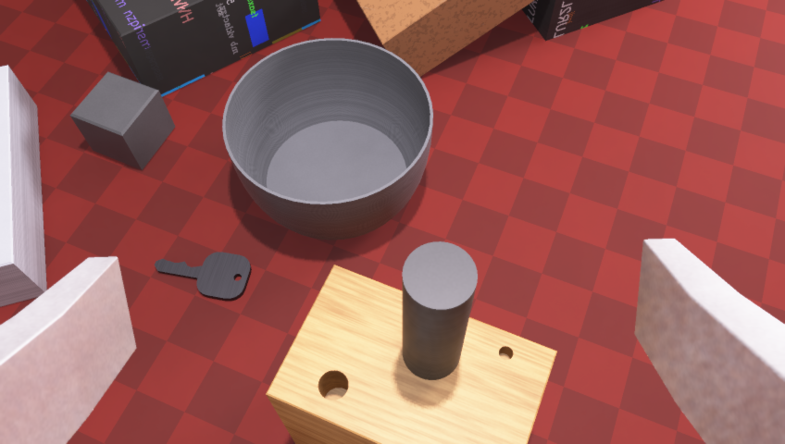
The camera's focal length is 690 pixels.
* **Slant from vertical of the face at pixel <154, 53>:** 0°
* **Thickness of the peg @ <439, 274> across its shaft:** 2.1 centimeters
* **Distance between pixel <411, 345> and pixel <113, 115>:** 23.0 centimeters
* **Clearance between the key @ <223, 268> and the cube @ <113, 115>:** 6.0 centimeters
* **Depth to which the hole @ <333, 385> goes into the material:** 2.1 centimeters
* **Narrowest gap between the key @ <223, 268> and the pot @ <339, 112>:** 2.5 centimeters
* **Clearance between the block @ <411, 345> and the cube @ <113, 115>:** 15.4 centimeters
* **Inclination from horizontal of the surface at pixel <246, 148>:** 77°
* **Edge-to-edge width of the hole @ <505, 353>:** 0.5 centimeters
